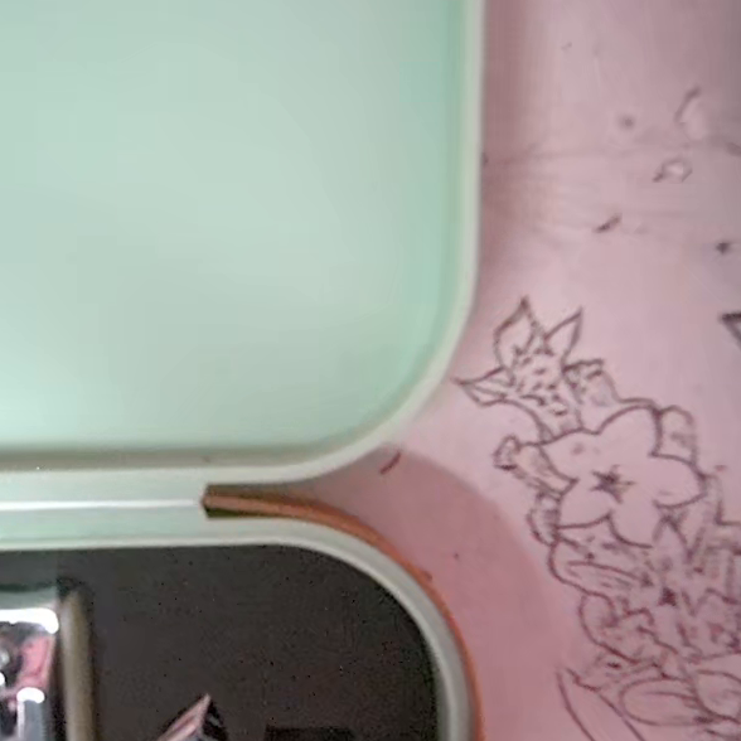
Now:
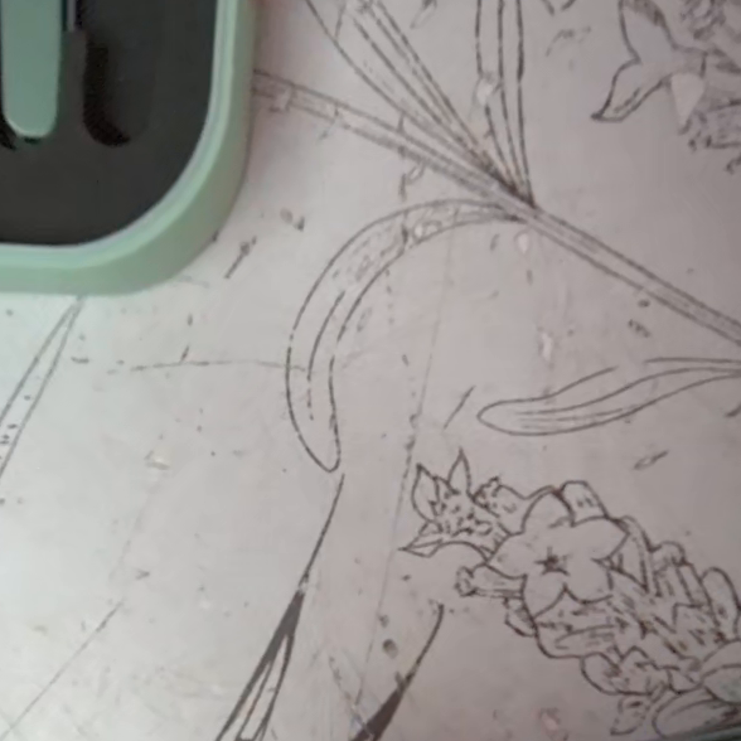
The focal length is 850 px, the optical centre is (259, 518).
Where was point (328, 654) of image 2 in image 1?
out of view
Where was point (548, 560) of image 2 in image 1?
out of view
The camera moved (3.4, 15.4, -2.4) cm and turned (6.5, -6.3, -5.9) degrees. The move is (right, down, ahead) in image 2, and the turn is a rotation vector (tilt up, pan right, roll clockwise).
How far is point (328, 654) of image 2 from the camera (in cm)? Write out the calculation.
Match in image 1: out of view, so can't triangulate
Depth ≈ 14.3 cm
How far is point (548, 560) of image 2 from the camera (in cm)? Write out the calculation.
Match in image 1: out of view, so can't triangulate
Depth ≈ 13.8 cm
